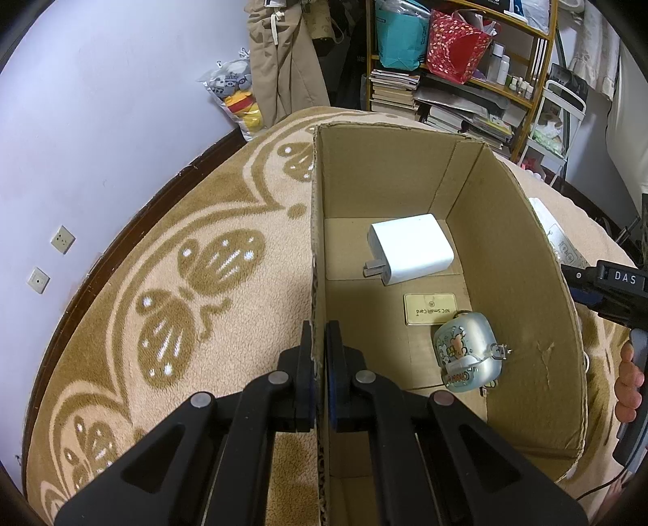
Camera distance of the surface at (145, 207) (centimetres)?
87.9 cm
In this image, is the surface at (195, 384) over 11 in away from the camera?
no
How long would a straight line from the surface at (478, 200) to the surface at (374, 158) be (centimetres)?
9.9 cm
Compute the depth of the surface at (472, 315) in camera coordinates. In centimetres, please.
15.1 cm
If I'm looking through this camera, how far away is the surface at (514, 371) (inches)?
5.0 in
